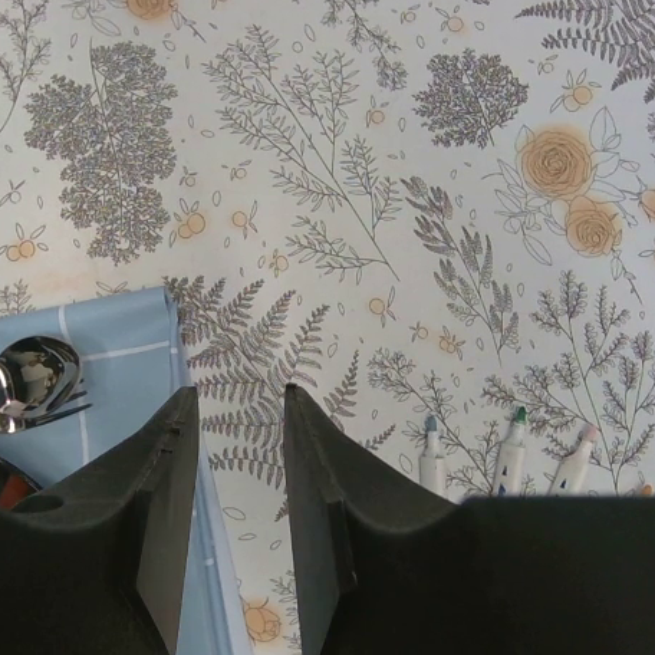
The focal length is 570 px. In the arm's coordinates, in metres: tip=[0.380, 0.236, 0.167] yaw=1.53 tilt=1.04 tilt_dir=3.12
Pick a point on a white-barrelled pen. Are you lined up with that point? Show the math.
White-barrelled pen: pixel (433, 466)
Spot straight below the gripper: (252, 412)
Error right in the picture ≈ 0.092 m
Error up in the picture ≈ -0.027 m
Picture right, in the arm's axes = (cos(yaw), sin(yaw)) = (cos(1.53), sin(1.53)) = (0.041, 0.999)
Picture up, in the arm's axes = (-sin(yaw), cos(yaw)) = (-0.999, 0.041)
Move = error right × picture right + error up × picture up = 0.092 × (0.041, 0.999) + (-0.027) × (-0.999, 0.041) = (0.031, 0.091) m
Target = tip + move = (0.380, 0.236) + (0.031, 0.091) = (0.411, 0.327) m
Distance to move = √(0.031² + 0.091²) = 0.096 m
Lined up (within 0.02 m)? 0.096 ≥ 0.02, so no
